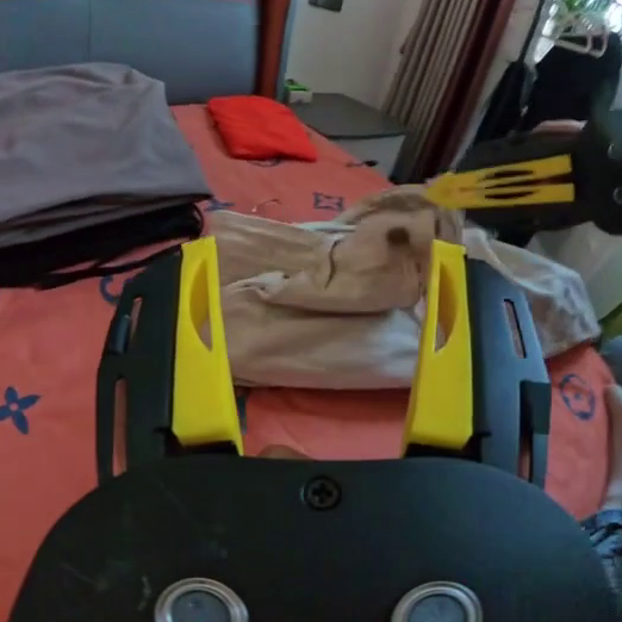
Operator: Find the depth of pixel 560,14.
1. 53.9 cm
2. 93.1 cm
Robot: 2
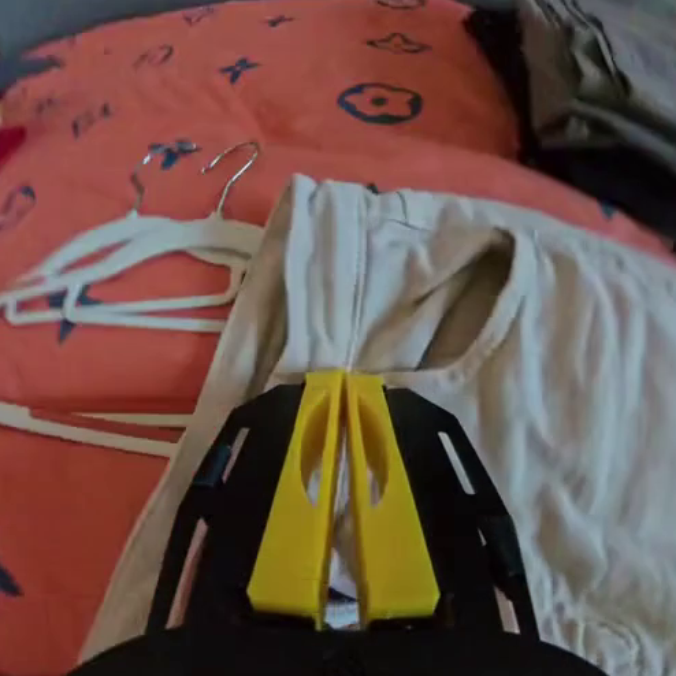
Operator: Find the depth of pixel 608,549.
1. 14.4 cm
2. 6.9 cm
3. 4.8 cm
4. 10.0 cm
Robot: 1
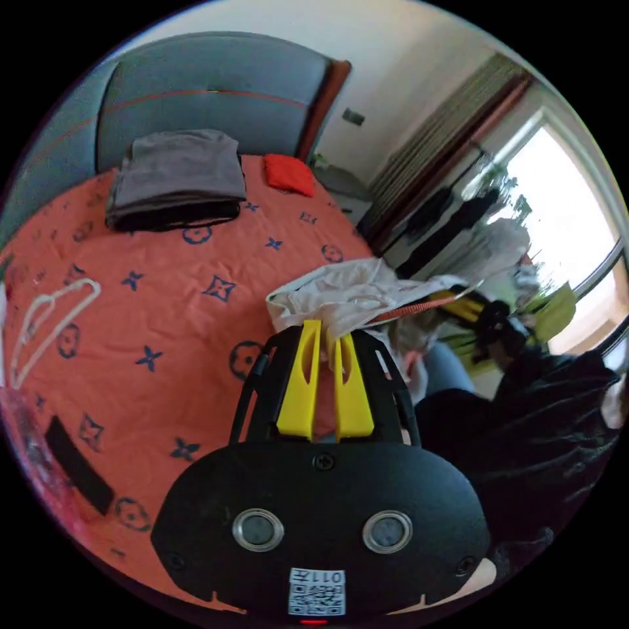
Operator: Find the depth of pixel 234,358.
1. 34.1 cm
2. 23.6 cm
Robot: 1
